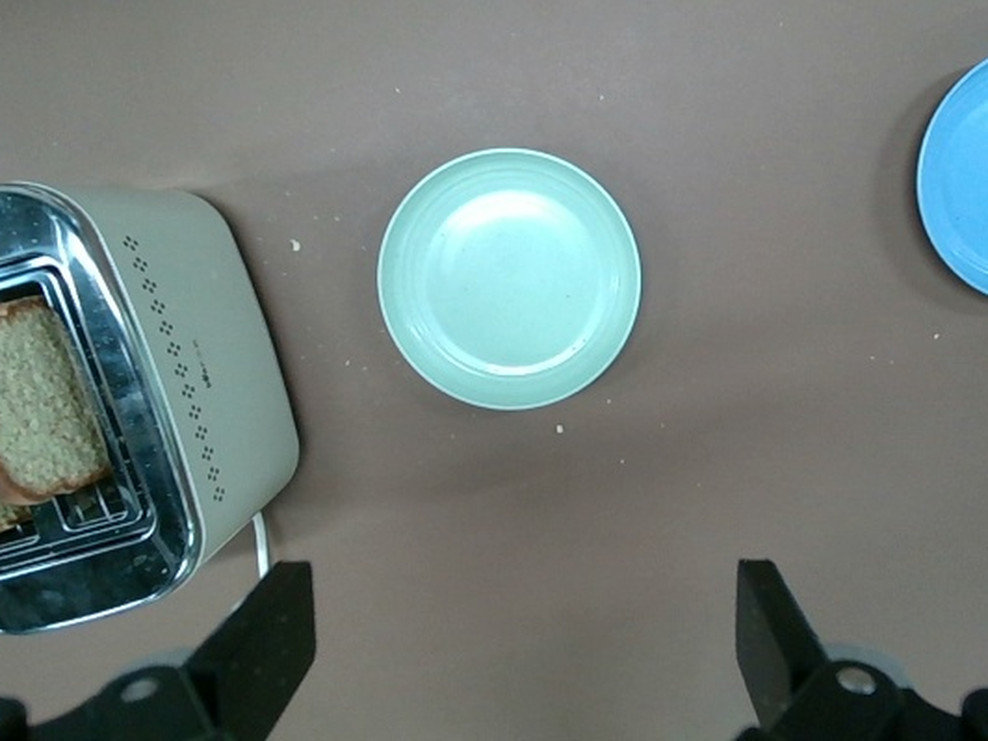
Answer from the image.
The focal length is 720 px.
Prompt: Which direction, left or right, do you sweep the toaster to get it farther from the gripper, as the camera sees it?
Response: left

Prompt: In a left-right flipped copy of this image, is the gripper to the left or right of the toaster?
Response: left

